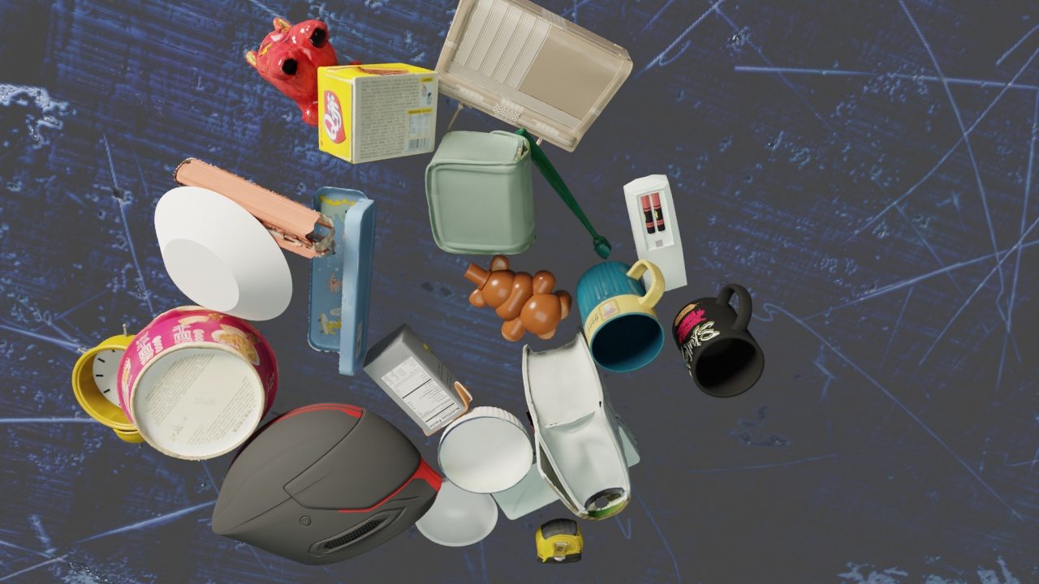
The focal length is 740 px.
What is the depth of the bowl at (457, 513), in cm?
99.7
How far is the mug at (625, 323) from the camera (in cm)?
83.4
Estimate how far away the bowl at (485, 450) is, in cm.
94.3
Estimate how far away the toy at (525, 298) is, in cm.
86.7
